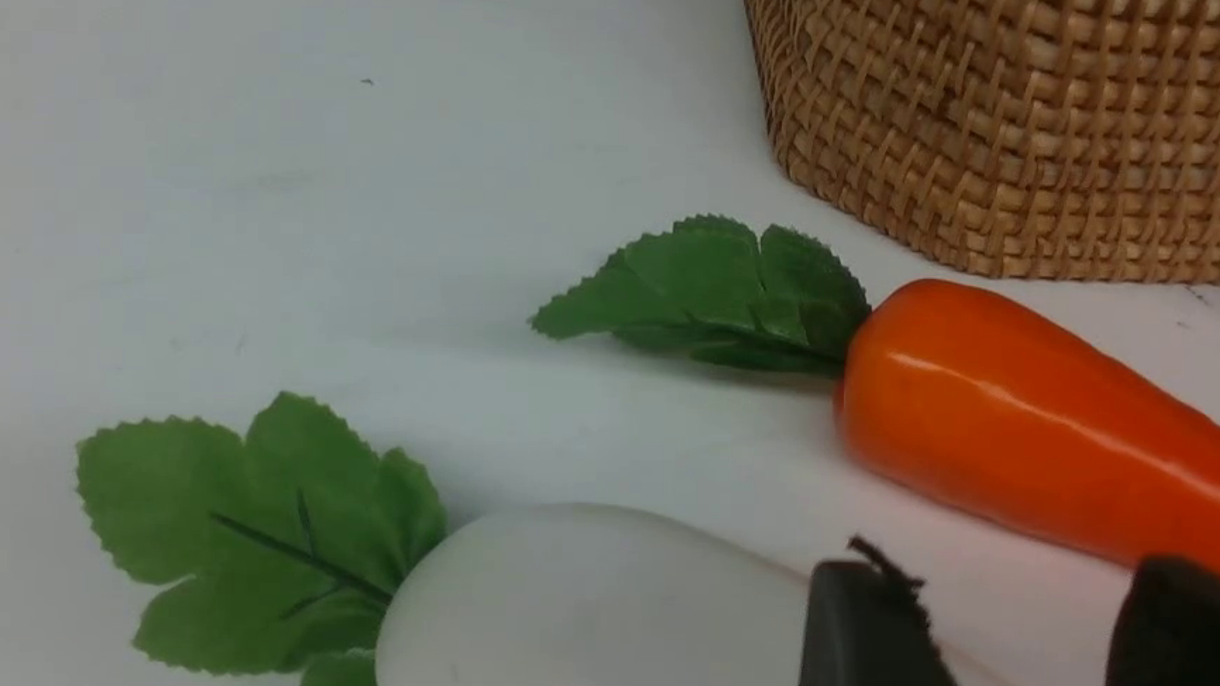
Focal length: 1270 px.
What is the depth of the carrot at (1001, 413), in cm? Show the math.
Real size ≈ 4.3 cm
Opposite edges: (960, 510), (1043, 317)
Size in pixels = √((1043 - 960)² + (510 - 317)²) = 210 px
Distance = focal length · real size / size in pixels = 1270 · 4.3 / 210 = 26.0 cm
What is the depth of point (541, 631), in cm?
22.9
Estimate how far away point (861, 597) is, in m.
0.104
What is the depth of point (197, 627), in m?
0.235
